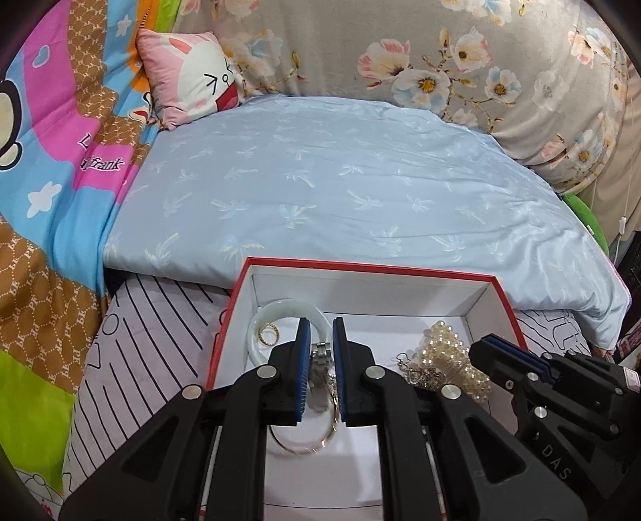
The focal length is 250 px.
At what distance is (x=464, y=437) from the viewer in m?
0.04

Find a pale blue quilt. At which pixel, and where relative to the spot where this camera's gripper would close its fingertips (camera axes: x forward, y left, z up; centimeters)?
(341, 192), offset (18.6, -2.7, 12.4)

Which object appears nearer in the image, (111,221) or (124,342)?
(124,342)

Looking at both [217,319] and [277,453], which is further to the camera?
[217,319]

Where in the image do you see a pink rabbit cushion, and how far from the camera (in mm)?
(192, 76), 473 mm

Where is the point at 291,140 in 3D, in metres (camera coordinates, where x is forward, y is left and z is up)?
(0.447, 0.059, 0.238)

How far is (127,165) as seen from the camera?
28.7 centimetres

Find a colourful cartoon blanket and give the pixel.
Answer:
(52, 168)

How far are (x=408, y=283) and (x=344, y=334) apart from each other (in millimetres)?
116

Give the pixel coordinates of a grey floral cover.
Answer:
(461, 60)

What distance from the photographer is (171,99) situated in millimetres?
467

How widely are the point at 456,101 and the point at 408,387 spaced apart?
1025 millimetres

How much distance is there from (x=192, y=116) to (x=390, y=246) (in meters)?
0.65

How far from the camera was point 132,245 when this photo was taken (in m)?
0.21

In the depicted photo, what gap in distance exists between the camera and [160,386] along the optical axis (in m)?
0.15

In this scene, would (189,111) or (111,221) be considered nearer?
(111,221)

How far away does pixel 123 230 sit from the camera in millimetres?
227

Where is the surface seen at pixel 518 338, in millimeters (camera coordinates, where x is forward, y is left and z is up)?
(148, -165, -65)

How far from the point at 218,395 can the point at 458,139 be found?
88.1 centimetres

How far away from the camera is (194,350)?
0.18m

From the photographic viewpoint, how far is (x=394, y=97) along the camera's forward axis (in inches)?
29.15
